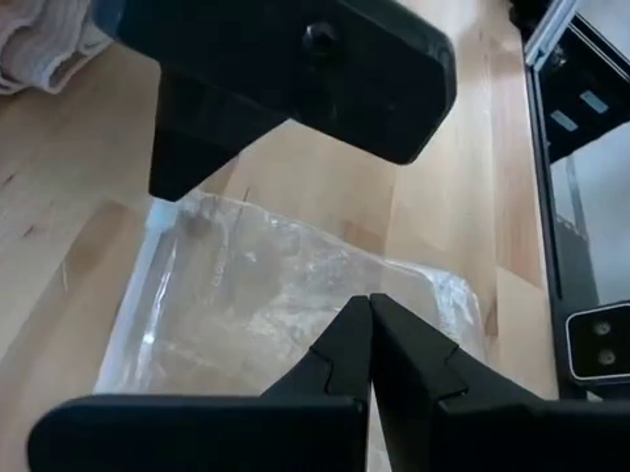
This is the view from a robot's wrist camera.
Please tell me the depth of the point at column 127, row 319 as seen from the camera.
15.3 centimetres
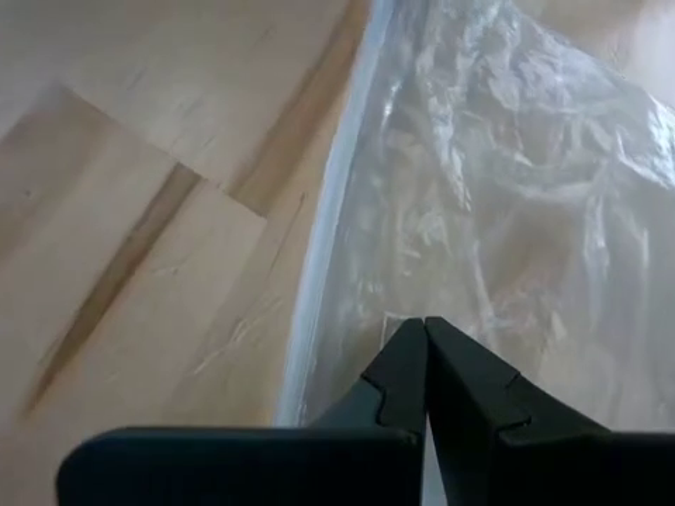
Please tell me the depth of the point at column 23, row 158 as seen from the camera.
7.6 centimetres
